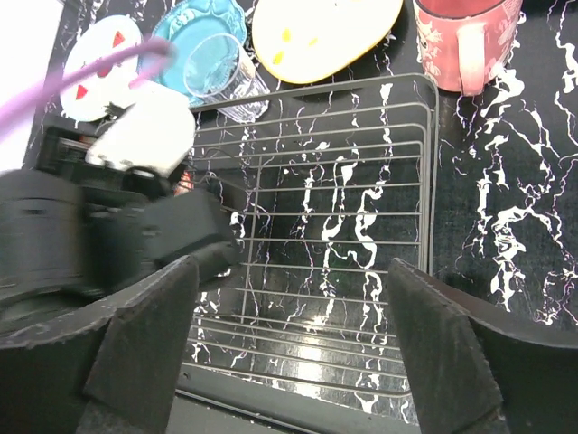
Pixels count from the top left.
Query: The gripper tips — how far from the dish rack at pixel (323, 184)? Reply in plain English.
Result: From the fingertips, the distance to the dish rack comes to 286mm.
Query: What is the distance between the camera and the pinkish mug? Reply in plain English.
Result: The camera is separated from the pinkish mug by 279mm.
Query: How far ahead of the fingertips, in the direction they point, is the white red-speckled plate at pixel (305, 40)? Reply in plain English.
Result: The forward offset of the white red-speckled plate at pixel (305, 40) from the gripper's fingertips along the gripper's pointing direction is 405mm.
Query: Could you tell me how far to the left or right the pinkish mug is from the fingers? Reply in plain English.
Result: With respect to the gripper tips, the lateral displacement of the pinkish mug is 141mm to the right.
Query: Figure out whether the white red-speckled plate at pixel (305, 40) lies left or right of the hand. Reply in plain English.
Result: To center on the white red-speckled plate at pixel (305, 40), the arm must translate right.
